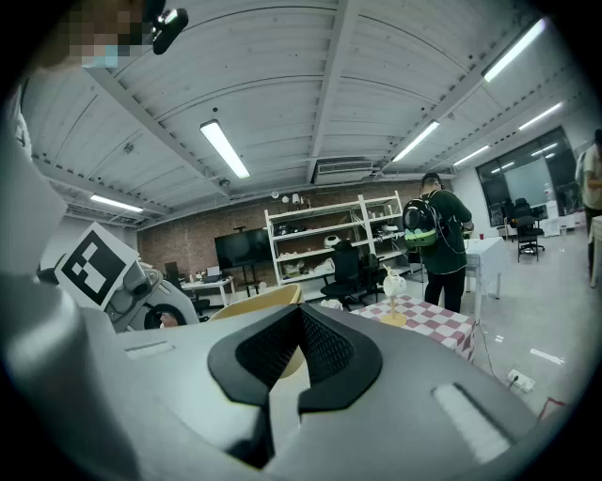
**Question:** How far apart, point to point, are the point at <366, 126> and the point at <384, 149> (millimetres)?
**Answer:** My estimate is 1014 millimetres.

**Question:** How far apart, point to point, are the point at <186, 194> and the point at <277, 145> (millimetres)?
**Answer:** My estimate is 2551 millimetres.

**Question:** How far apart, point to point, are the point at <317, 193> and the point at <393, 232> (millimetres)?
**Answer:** My estimate is 2001 millimetres.

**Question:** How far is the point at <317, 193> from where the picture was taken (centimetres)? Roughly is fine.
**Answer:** Estimated at 341 centimetres.

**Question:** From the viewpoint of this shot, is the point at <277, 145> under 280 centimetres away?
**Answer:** Yes.

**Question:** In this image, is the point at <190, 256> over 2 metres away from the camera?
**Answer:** Yes.

